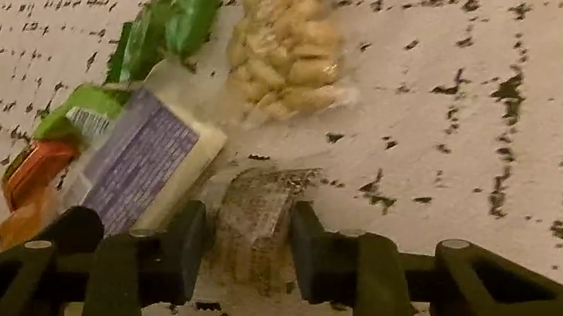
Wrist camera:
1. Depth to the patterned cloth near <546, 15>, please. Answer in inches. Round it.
approx. 6 inches
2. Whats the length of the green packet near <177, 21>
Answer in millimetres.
approx. 62 millimetres
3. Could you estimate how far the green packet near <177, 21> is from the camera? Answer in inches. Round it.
approx. 9 inches
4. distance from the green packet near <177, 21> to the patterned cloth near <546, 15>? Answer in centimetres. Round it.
approx. 16 centimetres
